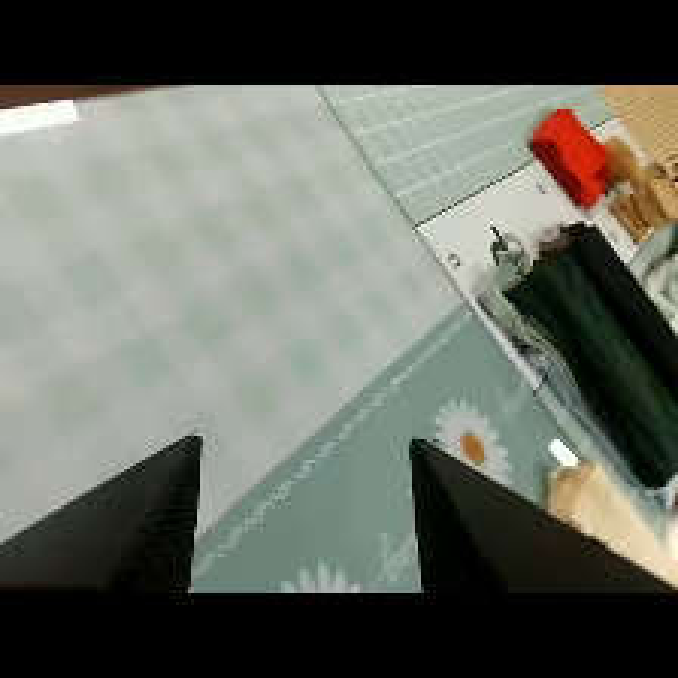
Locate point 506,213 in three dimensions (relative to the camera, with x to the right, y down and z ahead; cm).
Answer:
(28.5, -20.5, 108.5)

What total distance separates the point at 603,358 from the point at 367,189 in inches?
14.67

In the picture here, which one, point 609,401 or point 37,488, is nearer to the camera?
point 37,488

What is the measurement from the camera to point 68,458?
1.657ft

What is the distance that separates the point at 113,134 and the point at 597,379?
65.7 cm

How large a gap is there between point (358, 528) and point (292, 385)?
0.140m

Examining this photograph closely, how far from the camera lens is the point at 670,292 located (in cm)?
132.2

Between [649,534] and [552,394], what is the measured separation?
0.207 m

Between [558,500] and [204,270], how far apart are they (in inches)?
18.96

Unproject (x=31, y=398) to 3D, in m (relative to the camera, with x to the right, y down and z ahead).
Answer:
(-0.198, 0.033, 0.507)

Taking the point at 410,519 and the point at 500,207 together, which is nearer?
the point at 410,519

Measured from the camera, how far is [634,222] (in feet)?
4.489

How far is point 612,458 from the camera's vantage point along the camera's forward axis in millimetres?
950

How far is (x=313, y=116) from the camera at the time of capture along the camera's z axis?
0.874 meters

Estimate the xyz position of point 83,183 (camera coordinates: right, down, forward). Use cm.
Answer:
(-19.6, -14.1, 61.2)

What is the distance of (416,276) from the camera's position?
34.09 inches

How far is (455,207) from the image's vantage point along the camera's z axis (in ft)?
3.271

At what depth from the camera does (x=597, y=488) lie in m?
0.857

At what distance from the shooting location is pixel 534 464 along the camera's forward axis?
0.844 metres

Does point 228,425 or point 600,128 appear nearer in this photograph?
point 228,425

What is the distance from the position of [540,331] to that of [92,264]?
0.585 meters

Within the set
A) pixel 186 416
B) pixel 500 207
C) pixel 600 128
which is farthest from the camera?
pixel 600 128

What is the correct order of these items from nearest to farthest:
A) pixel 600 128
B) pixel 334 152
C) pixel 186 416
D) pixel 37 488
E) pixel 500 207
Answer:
pixel 37 488 → pixel 186 416 → pixel 334 152 → pixel 500 207 → pixel 600 128
